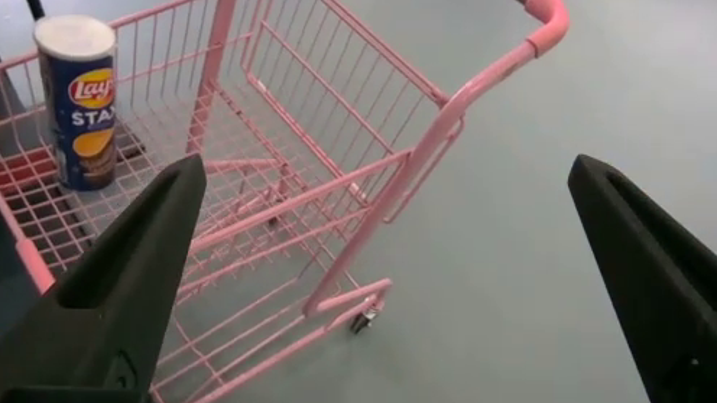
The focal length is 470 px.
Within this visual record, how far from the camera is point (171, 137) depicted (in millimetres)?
1373

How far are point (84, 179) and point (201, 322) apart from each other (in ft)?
1.974

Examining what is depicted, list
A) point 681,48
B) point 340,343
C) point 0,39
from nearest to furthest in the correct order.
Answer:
point 340,343, point 0,39, point 681,48

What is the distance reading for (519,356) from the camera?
48.60 inches

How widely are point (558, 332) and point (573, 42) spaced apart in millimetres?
1502

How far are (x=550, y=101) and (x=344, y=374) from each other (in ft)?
4.513

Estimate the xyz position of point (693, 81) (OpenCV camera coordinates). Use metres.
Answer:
(1.586, -0.571, 2.294)

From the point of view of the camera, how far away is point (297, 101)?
1.502 meters

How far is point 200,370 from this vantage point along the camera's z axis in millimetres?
1012

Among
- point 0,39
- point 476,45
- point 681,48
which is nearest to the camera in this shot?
point 0,39

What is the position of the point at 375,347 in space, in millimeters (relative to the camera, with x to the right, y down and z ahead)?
(36, 352, 1152)

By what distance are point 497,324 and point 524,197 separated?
0.471m

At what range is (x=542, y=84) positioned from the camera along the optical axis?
1.959 meters

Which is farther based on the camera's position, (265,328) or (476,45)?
(476,45)

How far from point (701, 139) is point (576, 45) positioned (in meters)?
0.661

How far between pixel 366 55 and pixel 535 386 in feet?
3.774

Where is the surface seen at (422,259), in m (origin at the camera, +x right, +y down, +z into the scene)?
(0.172, 0.162, 1.322)

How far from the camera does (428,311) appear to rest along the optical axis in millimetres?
1241

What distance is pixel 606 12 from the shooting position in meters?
2.487

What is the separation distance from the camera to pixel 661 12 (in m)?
2.652

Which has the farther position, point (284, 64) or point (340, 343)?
point (284, 64)

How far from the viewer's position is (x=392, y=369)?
113.5 cm

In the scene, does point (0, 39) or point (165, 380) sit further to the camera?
point (0, 39)
